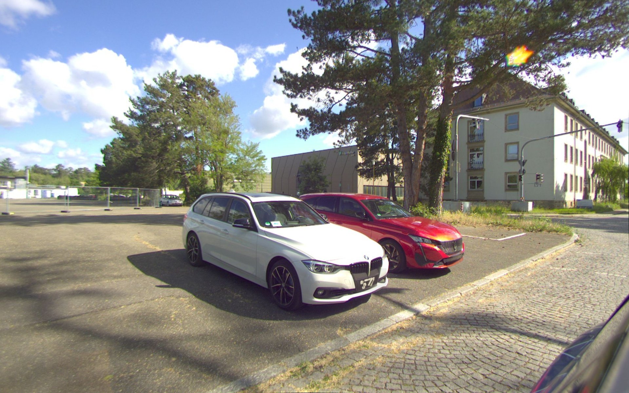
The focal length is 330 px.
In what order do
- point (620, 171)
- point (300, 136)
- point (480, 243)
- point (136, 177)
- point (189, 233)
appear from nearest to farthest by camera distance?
point (189, 233) < point (480, 243) < point (300, 136) < point (136, 177) < point (620, 171)

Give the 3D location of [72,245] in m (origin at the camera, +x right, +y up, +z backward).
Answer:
(-5.88, -1.25, -8.05)

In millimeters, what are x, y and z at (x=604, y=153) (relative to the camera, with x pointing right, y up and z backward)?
(49878, 6455, -55137)

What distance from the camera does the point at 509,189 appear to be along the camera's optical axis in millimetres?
39015

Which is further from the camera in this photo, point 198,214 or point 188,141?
point 188,141

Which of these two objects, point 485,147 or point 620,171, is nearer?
point 485,147

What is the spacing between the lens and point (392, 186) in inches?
1892

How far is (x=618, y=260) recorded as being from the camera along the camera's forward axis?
7.65m

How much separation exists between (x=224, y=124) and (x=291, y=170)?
2861cm

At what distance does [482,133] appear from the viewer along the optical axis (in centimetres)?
4148

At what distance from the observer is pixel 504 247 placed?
9.33m

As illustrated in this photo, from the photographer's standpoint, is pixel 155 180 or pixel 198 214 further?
pixel 155 180

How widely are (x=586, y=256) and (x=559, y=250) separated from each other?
853mm

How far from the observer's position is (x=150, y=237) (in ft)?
30.8

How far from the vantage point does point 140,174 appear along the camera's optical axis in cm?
4640

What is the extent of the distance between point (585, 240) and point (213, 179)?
38.5 m

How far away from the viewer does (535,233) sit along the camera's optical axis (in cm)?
1224

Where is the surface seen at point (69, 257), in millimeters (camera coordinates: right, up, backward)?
(-4969, -1286, -6717)

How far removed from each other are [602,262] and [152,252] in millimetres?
10277

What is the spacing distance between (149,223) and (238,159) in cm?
3029

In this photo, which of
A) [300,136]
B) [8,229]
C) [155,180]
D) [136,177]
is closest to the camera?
[8,229]

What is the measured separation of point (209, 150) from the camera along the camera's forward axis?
4022 centimetres

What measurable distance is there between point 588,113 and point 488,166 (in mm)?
24204
